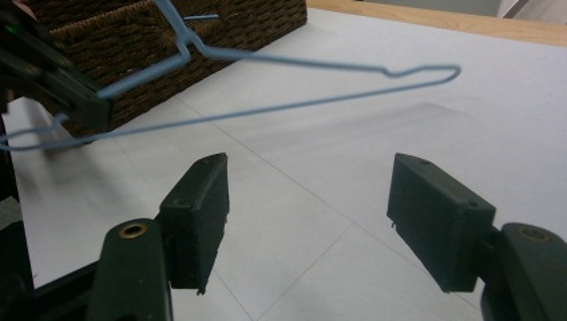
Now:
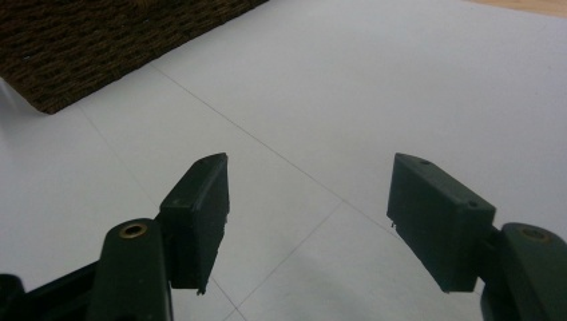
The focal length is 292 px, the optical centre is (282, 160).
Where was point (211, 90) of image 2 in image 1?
[231, 120]
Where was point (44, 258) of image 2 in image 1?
hidden
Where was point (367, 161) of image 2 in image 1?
[375, 185]
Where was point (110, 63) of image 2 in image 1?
[140, 97]
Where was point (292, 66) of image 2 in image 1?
[305, 97]
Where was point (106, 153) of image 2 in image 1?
[136, 178]
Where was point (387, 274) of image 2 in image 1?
[395, 293]
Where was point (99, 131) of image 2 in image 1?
[130, 159]
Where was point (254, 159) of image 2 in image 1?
[270, 184]
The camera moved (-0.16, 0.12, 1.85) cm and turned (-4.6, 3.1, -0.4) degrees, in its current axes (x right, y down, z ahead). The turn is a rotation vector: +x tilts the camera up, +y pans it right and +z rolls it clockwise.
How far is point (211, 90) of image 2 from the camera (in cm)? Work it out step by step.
Same point in image 1: (231, 120)
Lens distortion: small
Corrected for the turn = (231, 120) rotated by (4.6, -3.1, 0.4) degrees = (214, 95)
Shift in y = 95 − 90 = 5 px, too small to triangulate
Depth by eye ≈ 29.4 cm
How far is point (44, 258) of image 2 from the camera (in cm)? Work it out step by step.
Same point in image 1: hidden, so can't triangulate
Depth by eye ≈ 19.8 cm
